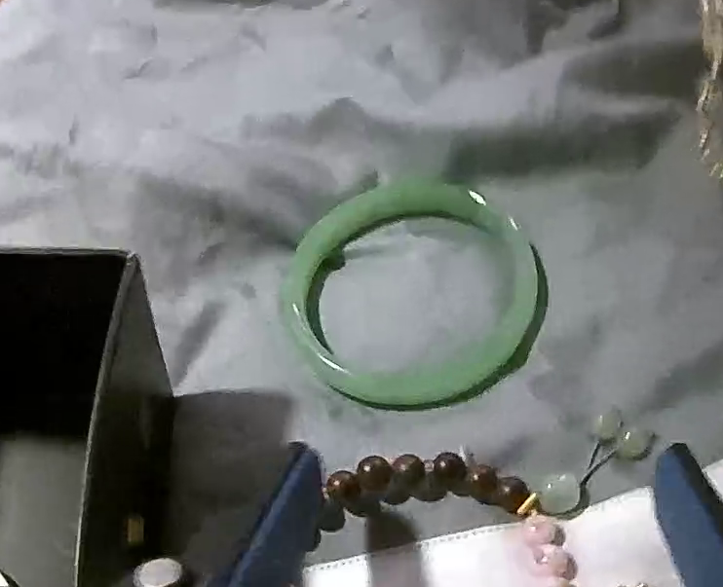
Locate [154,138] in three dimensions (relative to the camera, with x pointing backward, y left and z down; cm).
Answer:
(-20.4, 7.7, -5.5)

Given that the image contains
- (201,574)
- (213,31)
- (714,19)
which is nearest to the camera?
(201,574)

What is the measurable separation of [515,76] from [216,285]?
12.4 centimetres

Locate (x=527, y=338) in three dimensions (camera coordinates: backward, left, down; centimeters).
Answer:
(-15.7, -4.4, 1.2)

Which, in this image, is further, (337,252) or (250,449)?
(337,252)

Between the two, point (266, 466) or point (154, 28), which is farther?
point (154, 28)

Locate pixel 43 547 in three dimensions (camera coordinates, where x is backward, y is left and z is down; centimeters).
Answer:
(-14.1, 9.3, 6.7)

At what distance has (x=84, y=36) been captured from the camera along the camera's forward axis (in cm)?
28.2

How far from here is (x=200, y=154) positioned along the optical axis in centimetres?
20.0

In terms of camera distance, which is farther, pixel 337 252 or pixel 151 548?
pixel 337 252

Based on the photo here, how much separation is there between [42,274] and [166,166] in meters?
0.078

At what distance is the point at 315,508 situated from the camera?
0.110 m

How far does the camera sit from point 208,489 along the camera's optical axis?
14.8 cm

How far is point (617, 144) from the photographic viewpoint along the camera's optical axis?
0.577 feet

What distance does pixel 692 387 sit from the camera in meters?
0.133

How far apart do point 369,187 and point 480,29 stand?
0.110 m

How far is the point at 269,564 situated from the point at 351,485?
5.0cm

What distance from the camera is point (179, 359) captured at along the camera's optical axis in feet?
0.580

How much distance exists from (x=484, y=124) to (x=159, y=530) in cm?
15.2

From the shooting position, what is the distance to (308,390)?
16.1 centimetres

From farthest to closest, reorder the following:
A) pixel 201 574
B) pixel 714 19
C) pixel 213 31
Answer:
pixel 213 31, pixel 714 19, pixel 201 574

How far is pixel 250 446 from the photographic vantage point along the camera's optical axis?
0.153 m

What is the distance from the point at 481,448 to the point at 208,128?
15.0cm
